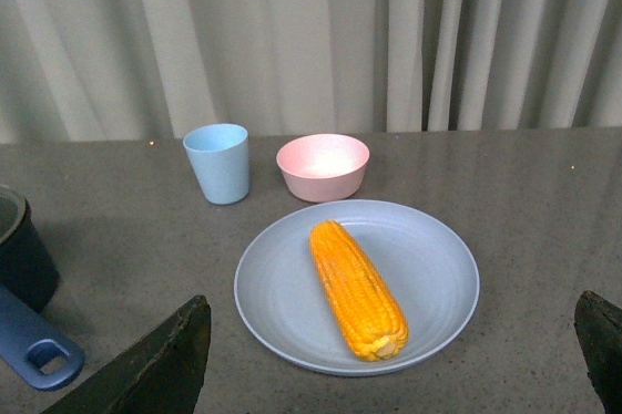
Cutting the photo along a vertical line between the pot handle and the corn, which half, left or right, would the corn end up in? right
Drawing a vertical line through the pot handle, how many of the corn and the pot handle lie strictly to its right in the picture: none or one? one
